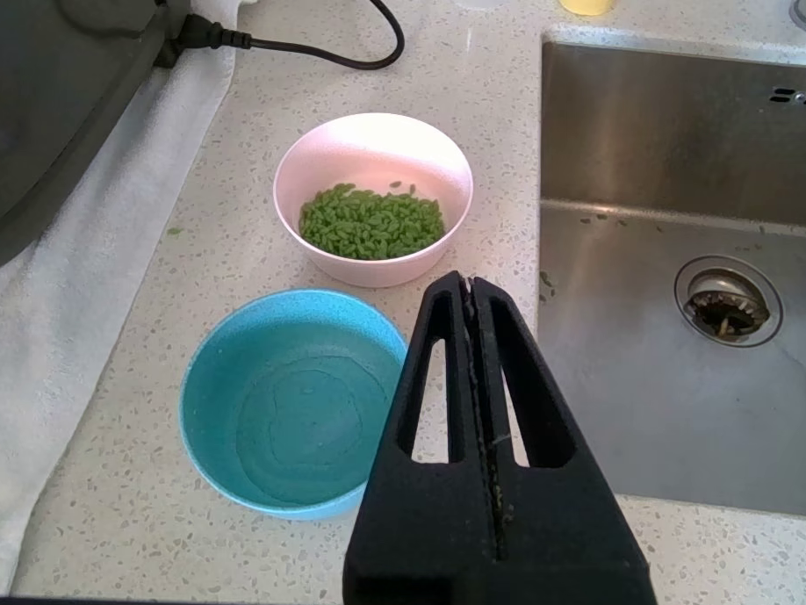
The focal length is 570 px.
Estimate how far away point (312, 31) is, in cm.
45.1
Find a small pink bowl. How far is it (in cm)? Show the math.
Pixel: (370, 150)
Edge pixels: (324, 271), (414, 119)
Span in the image = √((414 - 324)² + (271 - 119)²) = 177 px
Real span ≈ 11.2 cm
Depth = focal length · real span / span in the image = 570 · 11.2 / 177 = 36.1 cm
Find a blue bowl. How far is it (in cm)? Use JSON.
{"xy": [292, 374], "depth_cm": 31.1}
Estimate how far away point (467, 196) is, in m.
0.33
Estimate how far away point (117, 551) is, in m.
0.29
